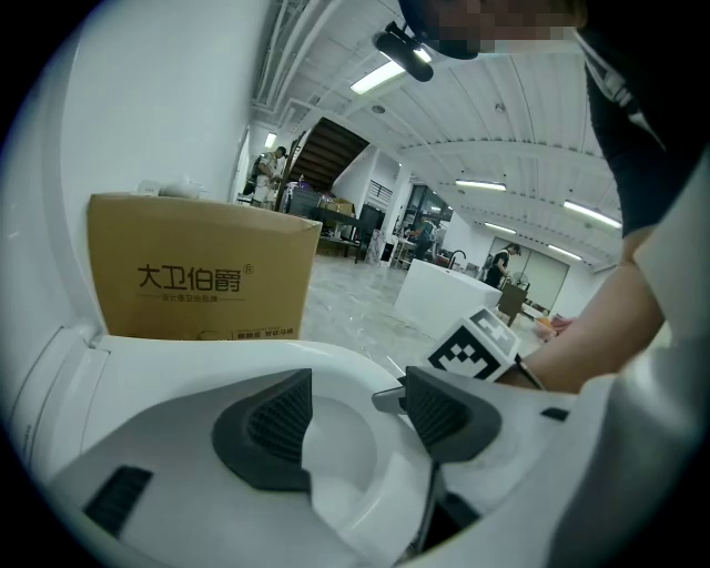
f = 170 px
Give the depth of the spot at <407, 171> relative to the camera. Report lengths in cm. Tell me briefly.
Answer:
The z-distance from the camera to the spot at <407, 171> is 379.1 cm.
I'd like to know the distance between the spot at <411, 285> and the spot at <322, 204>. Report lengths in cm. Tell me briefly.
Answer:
Going straight from the spot at <411, 285> to the spot at <322, 204> covers 260.0 cm.
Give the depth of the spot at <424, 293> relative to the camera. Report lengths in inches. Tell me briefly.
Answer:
The depth of the spot at <424, 293> is 61.5 in.
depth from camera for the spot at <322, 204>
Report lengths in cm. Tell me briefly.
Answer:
The spot at <322, 204> has a depth from the camera of 321.2 cm.
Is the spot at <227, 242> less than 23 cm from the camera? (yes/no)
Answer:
no
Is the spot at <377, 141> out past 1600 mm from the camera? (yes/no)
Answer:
yes
